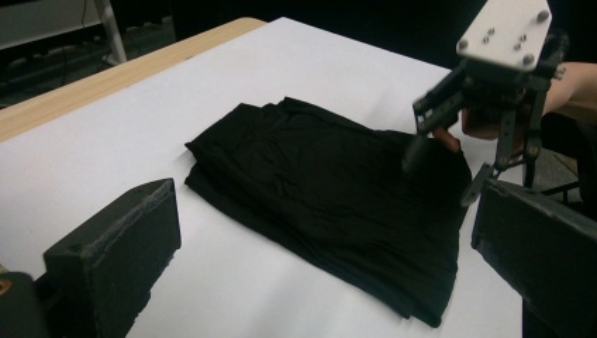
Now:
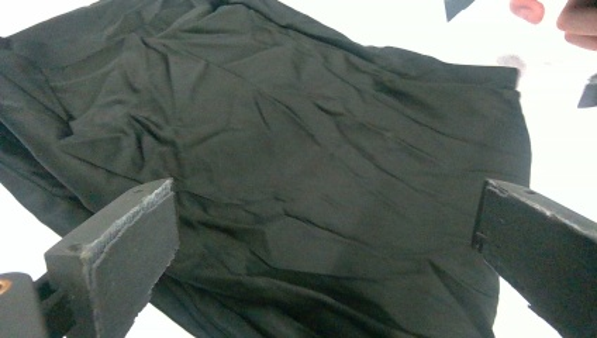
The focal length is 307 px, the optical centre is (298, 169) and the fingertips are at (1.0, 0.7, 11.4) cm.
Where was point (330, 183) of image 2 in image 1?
[368, 200]
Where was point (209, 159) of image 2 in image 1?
[313, 191]
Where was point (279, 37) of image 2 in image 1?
[331, 130]
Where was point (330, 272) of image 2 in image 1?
[376, 237]
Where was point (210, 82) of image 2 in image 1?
[304, 155]
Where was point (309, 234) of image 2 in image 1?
[363, 222]
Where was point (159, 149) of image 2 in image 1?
[291, 187]
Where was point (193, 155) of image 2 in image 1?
[306, 190]
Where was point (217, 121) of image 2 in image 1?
[313, 174]
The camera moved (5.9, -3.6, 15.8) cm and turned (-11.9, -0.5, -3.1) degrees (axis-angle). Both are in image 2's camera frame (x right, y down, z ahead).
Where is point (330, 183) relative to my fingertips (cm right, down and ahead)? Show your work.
Same point in image 1: (368, 200)
Lens distortion: small
With the camera's turn undone = (368, 200) rotated by (11.9, 0.5, 3.1) degrees = (371, 140)
Shift in y = 140 − 183 = -43 px
Pixels from centre = 140 − 169 = -29 px
Depth = (focal length × move down − pixels from centre × move ahead) ÷ shift = (307 × (-3.6) − (-29) × 15.8) ÷ (-43) = (-1105.2 − (-458.2)) ÷ (-43) = -647 ÷ (-43) = 15.0 cm
Right of the camera = (x − centre x) × depth ÷ focal length = (330 − 298) × 15.0 ÷ 307 = 1.6 cm
Down from the camera = (y − centre y) × depth ÷ focal length = (183 − 169) × 15.0 ÷ 307 = 0.7 cm
Offset = (right, down, depth) − fingertips = (1.6, 0.7, 15.0) − (1.0, 0.7, 11.4) = (0.6, 0.0, 3.6) cm
If I closed now, would that point be between the fingertips? no
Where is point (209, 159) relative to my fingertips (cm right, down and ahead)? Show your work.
Same point in image 1: (313, 191)
Lens distortion: small
With the camera's turn undone = (313, 191) rotated by (11.9, 0.5, 3.1) degrees = (316, 128)
Shift in x = 316 − 209 = 107 px
Pixels from centre = 316 − 298 = 18 px
Depth = (focal length × move right − pixels from centre × move ahead) ÷ shift = (307 × 5.9 − 18 × 15.8) ÷ 107 = (1811.3 − 284.4) ÷ 107 = 1526.9 ÷ 107 = 14.3 cm
Right of the camera = (x − centre x) × depth ÷ focal length = (209 − 298) × 14.3 ÷ 307 = -4.1 cm
Down from the camera = (y − centre y) × depth ÷ focal length = (159 − 169) × 14.3 ÷ 307 = -0.5 cm
Offset = (right, down, depth) − fingertips = (-4.1, -0.5, 14.3) − (1.0, 0.7, 11.4) = (-5.1, -1.2, 2.9) cm
If I closed now, would that point be between the fingertips? no
